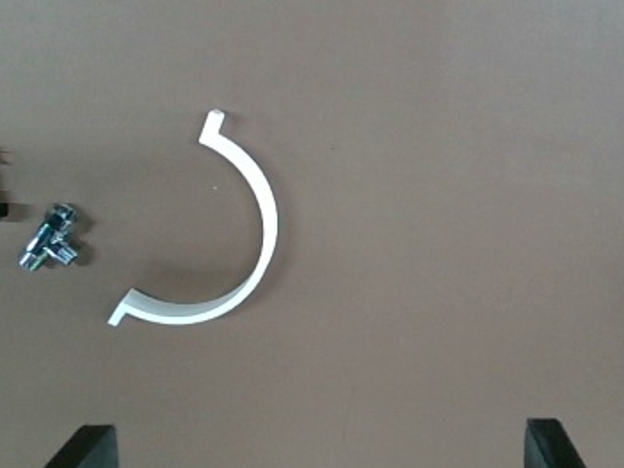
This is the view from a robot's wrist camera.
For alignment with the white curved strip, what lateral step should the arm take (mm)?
181 mm to the left
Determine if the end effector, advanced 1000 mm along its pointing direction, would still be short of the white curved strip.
no
